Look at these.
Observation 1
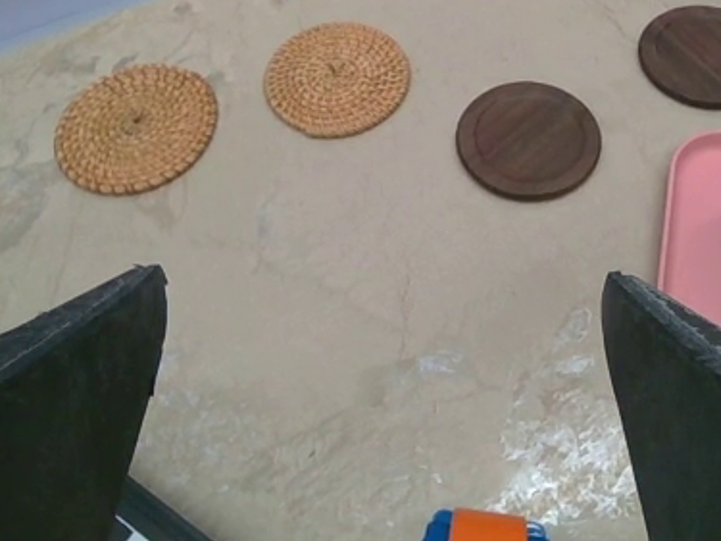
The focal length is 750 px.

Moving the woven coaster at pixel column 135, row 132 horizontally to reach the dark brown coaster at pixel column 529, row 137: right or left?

Right.

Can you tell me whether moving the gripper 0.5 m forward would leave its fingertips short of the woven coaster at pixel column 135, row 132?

No.

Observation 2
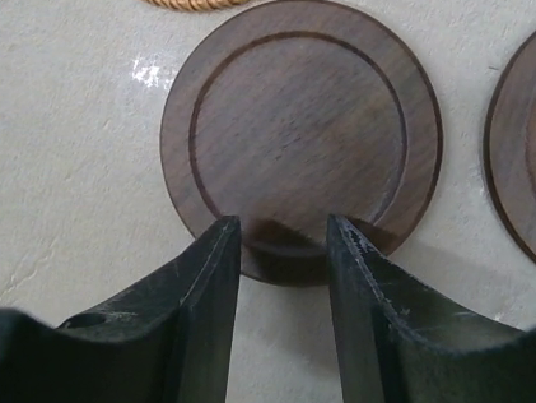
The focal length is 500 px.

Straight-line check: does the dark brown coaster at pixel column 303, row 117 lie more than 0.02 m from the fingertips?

Yes.

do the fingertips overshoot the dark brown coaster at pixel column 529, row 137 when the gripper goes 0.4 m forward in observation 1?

Yes.

